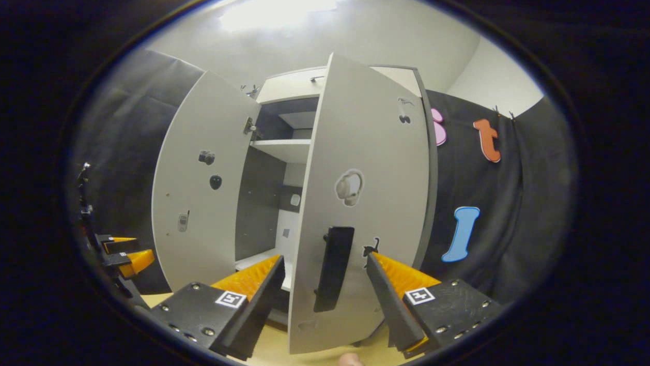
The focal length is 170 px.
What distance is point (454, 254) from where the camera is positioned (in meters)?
0.522

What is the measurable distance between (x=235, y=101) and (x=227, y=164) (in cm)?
19.6

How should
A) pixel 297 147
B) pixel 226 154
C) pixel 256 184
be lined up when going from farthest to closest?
pixel 256 184
pixel 297 147
pixel 226 154

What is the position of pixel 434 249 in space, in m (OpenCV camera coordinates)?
(0.493, 0.336, 0.565)

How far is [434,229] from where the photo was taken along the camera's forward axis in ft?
1.875

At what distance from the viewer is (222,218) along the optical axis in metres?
0.366

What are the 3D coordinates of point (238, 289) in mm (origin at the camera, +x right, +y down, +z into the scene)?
(-58, 81, 77)

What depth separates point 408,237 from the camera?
0.248m

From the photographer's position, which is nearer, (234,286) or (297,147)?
(234,286)

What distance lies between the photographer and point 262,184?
549 millimetres

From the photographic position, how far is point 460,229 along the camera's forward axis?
524mm

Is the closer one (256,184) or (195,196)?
(195,196)

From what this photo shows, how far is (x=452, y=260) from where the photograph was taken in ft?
1.712

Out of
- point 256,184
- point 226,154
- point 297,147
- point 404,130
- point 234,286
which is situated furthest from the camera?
point 256,184

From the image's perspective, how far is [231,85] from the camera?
12.04 inches

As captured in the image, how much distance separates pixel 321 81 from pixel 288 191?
1.623 feet

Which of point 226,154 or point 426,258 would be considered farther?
point 426,258

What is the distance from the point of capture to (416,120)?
274mm

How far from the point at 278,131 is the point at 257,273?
0.565 meters

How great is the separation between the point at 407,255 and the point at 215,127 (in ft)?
1.674

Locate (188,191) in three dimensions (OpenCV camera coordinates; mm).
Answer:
(-287, 18, 260)

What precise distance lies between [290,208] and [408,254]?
525 millimetres

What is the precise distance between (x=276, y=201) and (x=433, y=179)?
22.26 inches
